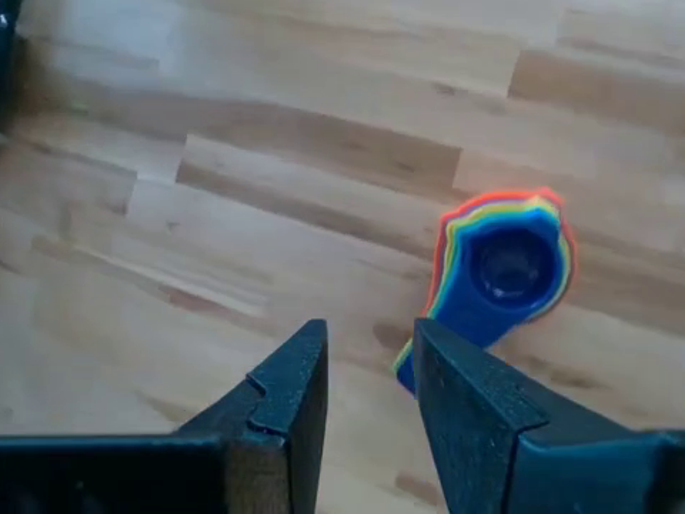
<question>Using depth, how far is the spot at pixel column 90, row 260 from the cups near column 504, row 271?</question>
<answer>36.5 centimeters</answer>
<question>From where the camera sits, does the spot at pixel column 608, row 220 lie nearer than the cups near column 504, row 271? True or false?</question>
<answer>false</answer>
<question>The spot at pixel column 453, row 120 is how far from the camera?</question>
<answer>35.2 centimeters</answer>
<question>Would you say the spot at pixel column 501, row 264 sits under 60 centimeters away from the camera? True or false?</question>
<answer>true</answer>
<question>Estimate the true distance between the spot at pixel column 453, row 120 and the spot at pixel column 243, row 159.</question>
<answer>17.4 centimeters</answer>
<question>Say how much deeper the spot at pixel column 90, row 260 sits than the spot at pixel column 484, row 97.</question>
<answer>7.9 centimeters</answer>
